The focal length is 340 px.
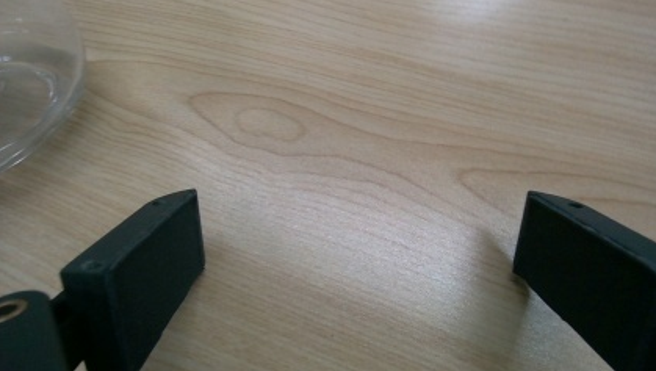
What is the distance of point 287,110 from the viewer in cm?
12.3

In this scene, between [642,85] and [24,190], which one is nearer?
[24,190]

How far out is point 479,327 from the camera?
9.2 centimetres

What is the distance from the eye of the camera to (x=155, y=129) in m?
0.119

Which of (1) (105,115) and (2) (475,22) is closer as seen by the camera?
(1) (105,115)

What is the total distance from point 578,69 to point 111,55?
0.186 m

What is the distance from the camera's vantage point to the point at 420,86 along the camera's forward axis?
5.07 inches

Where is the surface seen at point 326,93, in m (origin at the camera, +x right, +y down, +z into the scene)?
(-0.001, -0.034, 0.127)

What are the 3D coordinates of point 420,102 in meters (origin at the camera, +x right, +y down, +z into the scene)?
(0.034, -0.031, 0.126)

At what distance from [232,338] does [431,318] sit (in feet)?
0.177

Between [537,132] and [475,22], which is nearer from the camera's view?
[537,132]

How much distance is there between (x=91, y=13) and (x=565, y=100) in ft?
0.644

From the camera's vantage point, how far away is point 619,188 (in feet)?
0.368

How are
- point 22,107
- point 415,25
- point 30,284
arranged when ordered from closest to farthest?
point 30,284, point 22,107, point 415,25

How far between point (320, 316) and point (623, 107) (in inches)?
5.31

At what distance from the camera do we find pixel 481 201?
0.358 feet

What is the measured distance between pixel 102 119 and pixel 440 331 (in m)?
0.131

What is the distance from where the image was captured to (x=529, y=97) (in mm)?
128

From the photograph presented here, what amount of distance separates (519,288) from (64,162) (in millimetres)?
148

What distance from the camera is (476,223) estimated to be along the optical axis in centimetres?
10.6

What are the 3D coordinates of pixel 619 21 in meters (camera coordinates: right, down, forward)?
(0.126, -0.071, 0.146)

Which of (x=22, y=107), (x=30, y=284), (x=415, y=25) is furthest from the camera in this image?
(x=415, y=25)

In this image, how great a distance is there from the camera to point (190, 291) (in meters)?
0.095
